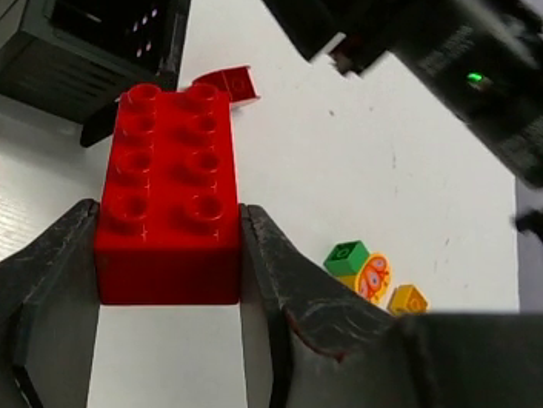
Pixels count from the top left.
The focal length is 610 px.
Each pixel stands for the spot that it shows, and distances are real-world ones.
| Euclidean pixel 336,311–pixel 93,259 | 6.0 centimeters |
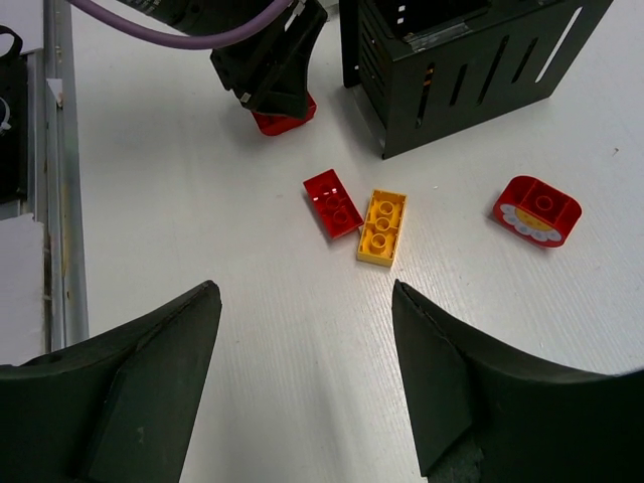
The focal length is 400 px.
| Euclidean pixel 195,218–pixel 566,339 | 35.1 centimeters |
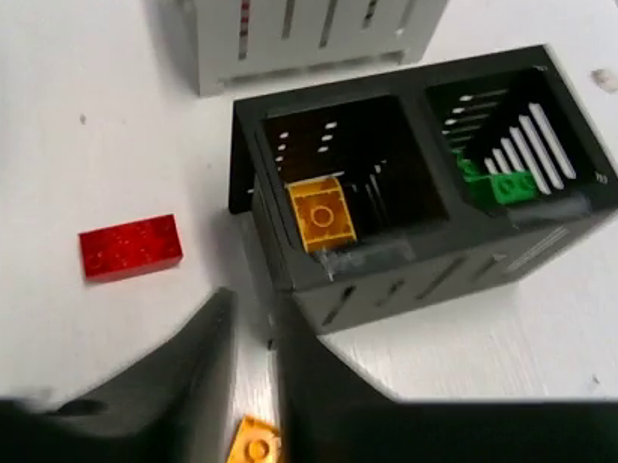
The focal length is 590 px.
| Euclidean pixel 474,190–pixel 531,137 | 4.6 centimeters |
